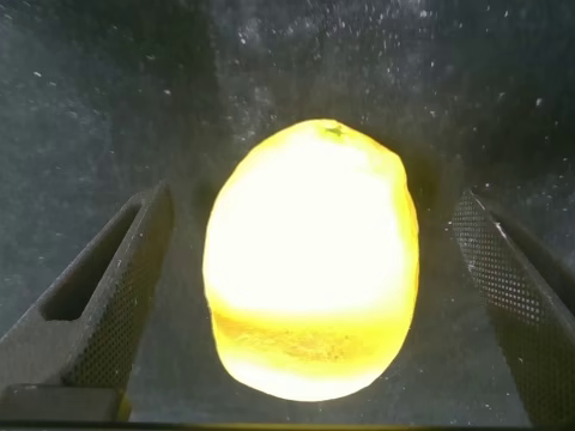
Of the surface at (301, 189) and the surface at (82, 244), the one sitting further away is the surface at (82, 244).
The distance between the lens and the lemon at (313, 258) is 0.08 m.
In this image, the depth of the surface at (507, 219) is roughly 0.10 m.
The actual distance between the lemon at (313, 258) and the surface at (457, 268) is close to 0.08 m.
